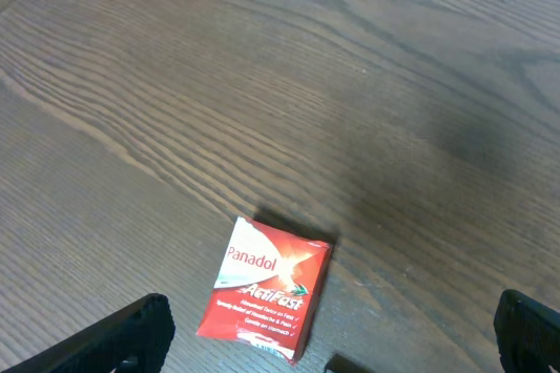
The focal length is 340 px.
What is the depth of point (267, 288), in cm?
23.1
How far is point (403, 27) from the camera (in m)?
0.335
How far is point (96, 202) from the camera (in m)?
0.300
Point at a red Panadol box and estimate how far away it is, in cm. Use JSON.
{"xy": [261, 309], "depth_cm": 22.6}
